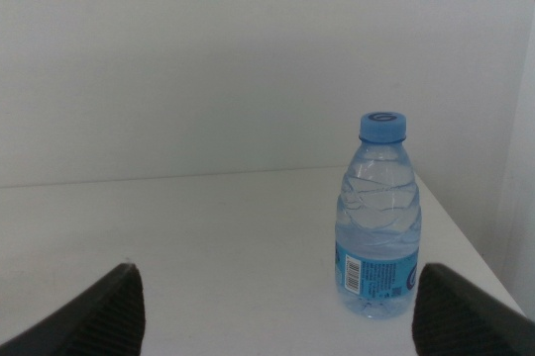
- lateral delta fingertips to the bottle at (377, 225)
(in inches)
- Right: 3.3 inches
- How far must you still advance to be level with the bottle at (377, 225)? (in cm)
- 20.3 centimeters
